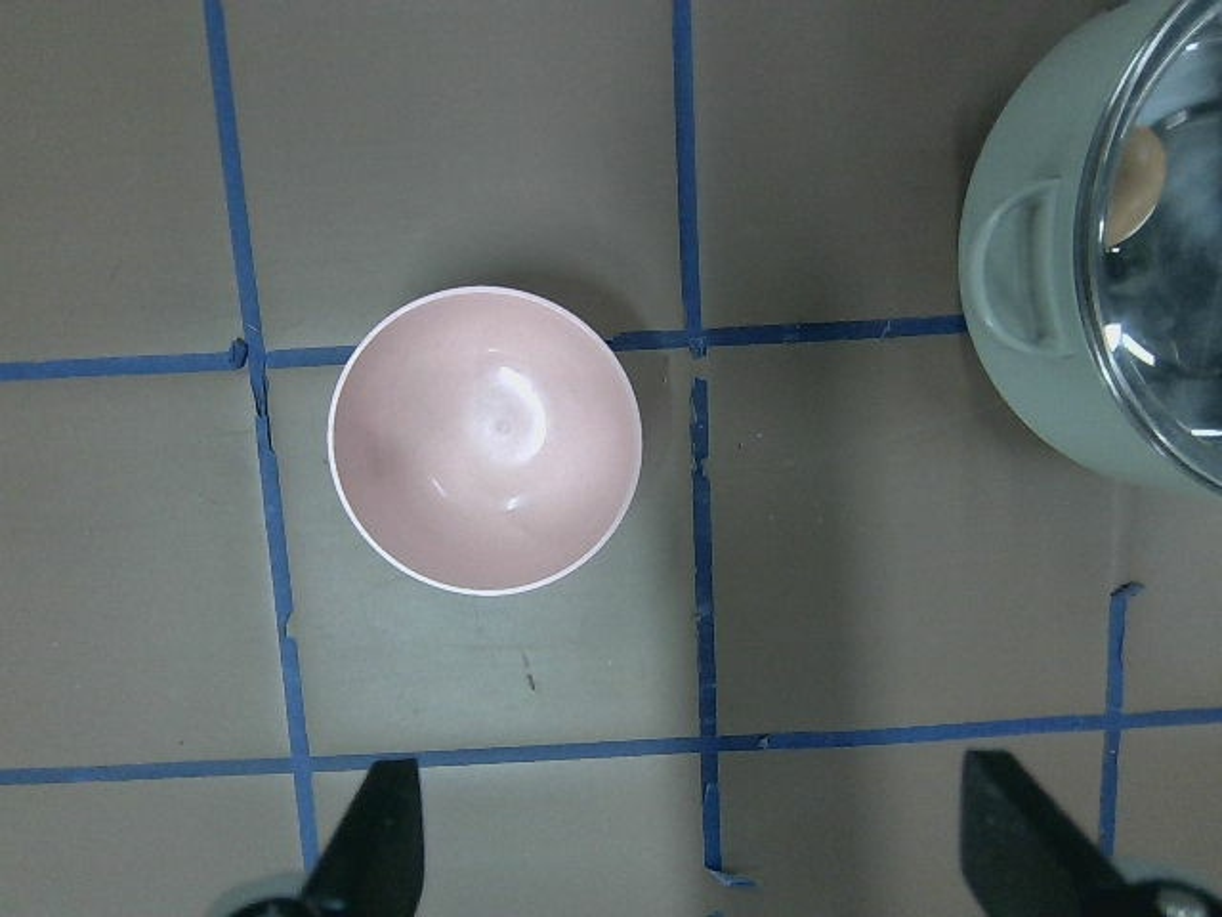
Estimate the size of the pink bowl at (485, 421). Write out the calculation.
True size ≈ 15.0 cm
Edge pixels: (329, 441), (640, 441)
Size in pixels = 640 - 329 = 311 px
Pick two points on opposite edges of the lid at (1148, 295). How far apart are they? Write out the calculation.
True size ≈ 15.3 cm
Edge pixels: (1148, 41), (1148, 434)
Size in pixels = 434 - 41 = 393 px
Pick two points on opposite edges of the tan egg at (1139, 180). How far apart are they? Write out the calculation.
True size ≈ 4.9 cm
Edge pixels: (1124, 239), (1152, 132)
Size in pixels = √((1152 - 1124)² + (239 - 132)²) = 111 px
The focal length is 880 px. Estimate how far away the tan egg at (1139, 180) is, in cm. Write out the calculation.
Depth = focal length × true size / size in pixels = 880 × 4.9 / 111 = 38.8 cm
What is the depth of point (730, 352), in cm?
48.1
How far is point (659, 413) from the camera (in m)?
0.486
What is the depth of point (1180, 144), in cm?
43.0
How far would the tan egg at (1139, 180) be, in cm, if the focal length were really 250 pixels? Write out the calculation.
Depth = focal length × true size / size in pixels = 250 × 4.9 / 111 = 11.0 cm
